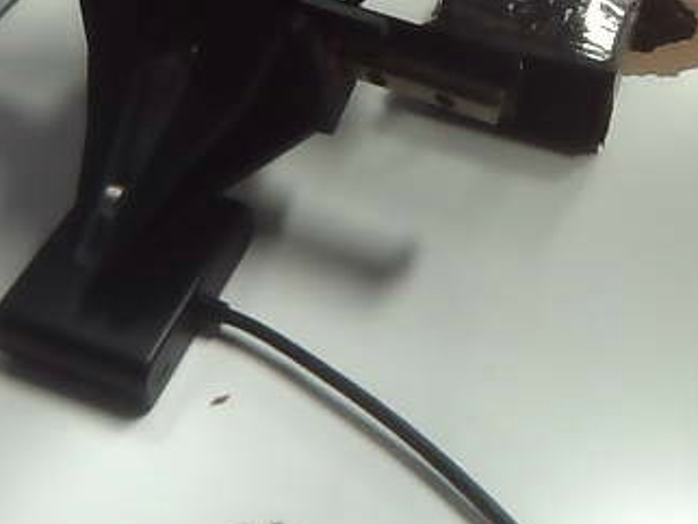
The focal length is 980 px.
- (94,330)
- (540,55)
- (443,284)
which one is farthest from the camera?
(540,55)

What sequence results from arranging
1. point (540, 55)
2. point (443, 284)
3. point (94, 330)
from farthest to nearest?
point (540, 55) → point (443, 284) → point (94, 330)

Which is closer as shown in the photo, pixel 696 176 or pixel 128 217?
pixel 128 217

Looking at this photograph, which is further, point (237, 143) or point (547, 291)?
point (547, 291)

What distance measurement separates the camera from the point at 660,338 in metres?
0.300

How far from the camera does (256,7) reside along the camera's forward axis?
0.272 m

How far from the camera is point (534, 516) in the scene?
256 mm

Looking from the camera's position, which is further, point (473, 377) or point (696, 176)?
point (696, 176)

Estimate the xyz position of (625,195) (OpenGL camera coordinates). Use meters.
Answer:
(0.091, 0.021, -0.337)

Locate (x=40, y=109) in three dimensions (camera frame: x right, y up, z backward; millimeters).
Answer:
(-112, 55, -351)

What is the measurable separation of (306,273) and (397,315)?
31 mm

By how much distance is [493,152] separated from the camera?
34.7 centimetres

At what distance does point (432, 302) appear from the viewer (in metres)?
0.301

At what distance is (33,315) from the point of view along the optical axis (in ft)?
0.870

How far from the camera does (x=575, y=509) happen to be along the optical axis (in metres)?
0.258

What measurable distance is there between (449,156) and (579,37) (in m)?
0.059

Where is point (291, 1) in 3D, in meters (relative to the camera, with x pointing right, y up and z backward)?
(-0.016, 0.071, -0.271)

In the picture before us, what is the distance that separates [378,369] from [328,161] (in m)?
0.087

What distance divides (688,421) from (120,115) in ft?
0.588

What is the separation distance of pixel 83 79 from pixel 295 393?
16.0 cm

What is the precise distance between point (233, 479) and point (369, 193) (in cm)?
11.4

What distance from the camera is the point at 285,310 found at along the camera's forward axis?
0.294 metres

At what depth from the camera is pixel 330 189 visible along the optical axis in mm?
329
